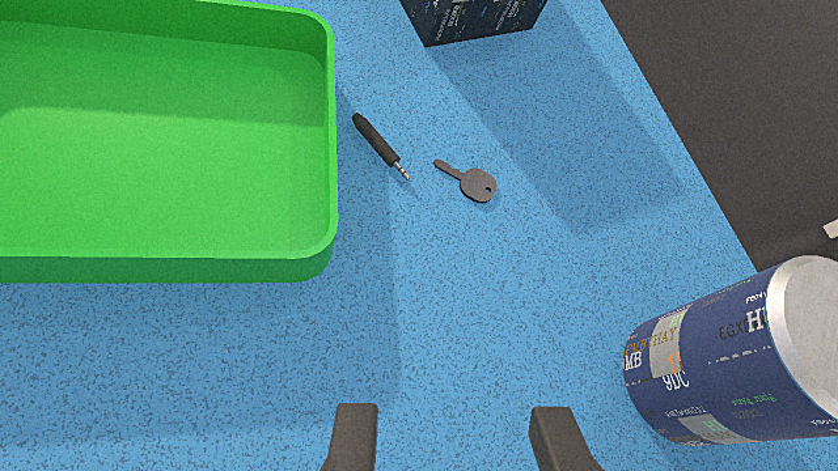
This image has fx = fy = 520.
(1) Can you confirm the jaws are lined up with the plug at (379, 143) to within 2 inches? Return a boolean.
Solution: true
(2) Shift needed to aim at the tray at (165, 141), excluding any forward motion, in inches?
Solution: 5.8 inches to the left and 1.0 inches up
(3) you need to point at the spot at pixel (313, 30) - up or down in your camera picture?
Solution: up
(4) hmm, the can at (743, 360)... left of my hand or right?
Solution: right
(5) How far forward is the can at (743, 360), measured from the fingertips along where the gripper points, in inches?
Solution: roughly 3.7 inches
